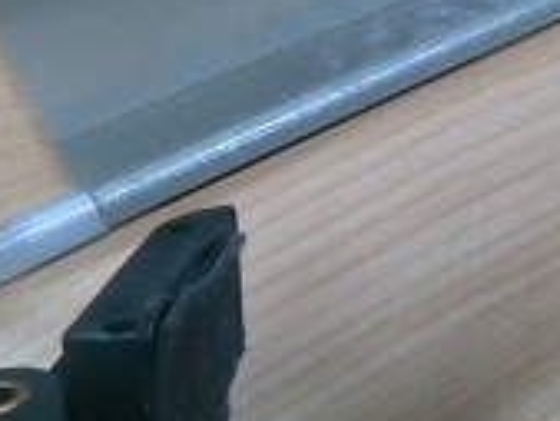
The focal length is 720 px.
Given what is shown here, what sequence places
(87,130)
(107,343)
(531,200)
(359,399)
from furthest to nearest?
(87,130) > (531,200) > (359,399) > (107,343)

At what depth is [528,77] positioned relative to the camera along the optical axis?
0.187 m

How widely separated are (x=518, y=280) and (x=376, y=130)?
52 millimetres

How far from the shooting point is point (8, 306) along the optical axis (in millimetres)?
160

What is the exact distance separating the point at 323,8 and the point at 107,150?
0.073 metres

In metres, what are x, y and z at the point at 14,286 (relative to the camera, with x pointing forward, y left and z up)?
(0.163, 0.056, -0.016)

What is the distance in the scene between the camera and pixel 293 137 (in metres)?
0.177

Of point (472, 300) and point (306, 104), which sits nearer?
point (472, 300)

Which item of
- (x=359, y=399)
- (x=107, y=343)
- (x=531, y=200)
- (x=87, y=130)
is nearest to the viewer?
(x=107, y=343)

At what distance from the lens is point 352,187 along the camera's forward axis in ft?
0.559

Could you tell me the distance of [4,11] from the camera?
21.3 centimetres

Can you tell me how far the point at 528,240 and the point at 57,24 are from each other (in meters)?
0.140

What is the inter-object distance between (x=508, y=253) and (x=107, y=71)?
0.372 ft

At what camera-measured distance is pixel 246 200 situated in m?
0.170

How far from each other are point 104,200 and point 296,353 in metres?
0.054

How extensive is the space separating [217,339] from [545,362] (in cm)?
8.1

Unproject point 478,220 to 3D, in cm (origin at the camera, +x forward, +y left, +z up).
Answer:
(16.2, -4.6, -0.2)

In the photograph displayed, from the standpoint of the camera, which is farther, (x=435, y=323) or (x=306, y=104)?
(x=306, y=104)

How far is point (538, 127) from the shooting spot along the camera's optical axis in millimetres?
177

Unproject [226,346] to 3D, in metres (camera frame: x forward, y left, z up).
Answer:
(0.096, 0.007, -0.018)

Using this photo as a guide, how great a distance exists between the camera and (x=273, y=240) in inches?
6.44

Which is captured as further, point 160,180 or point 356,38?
point 356,38

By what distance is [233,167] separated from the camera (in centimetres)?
17.4
